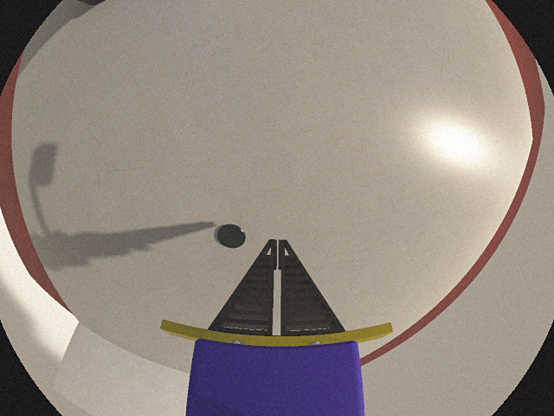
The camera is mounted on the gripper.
What's the length of the vector from the spot at (x=135, y=78) to the coin at (x=231, y=236) in millimeters?

about 151mm

Identify the one closer to the camera: the spot at (x=395, y=243) or the coin at (x=231, y=236).

the coin at (x=231, y=236)

Relative to the camera, is the spot at (x=351, y=78) nearer than the spot at (x=250, y=251)?

yes

Does the spot at (x=323, y=103) sit beyond the 70mm mark from the camera?

yes

Please report the distance between the lens and the spot at (x=341, y=110). Report lengths in millimeters.

about 112mm

Tell me the distance from the viewpoint to the spot at (x=325, y=138). Report lengths in millimeters.

about 121mm

Between the spot at (x=250, y=251) and the spot at (x=323, y=103), what's the distance in millimeters?

about 134mm

What depth would a depth sensor at the camera report for the spot at (x=135, y=78) in millimeters?

about 84mm

